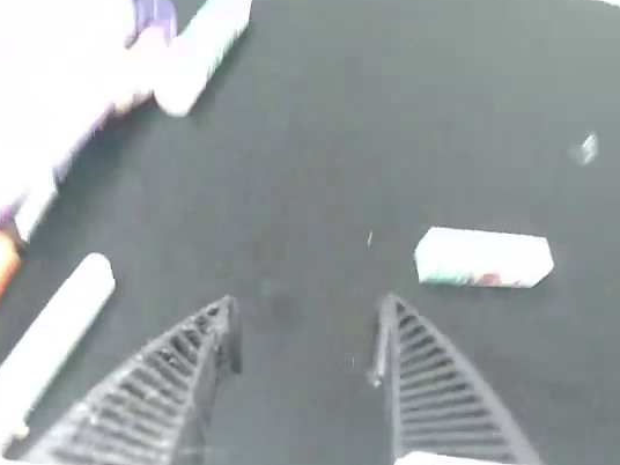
**What's the range from the camera to point (504, 454)? A rough figure will do.**
Approx. 8 cm.

**From the camera, how far is point (560, 271)? A rough figure will do.**
Approx. 26 cm.

**Quick one: depth of point (438, 218)? A rough figure will do.**
Approx. 27 cm.

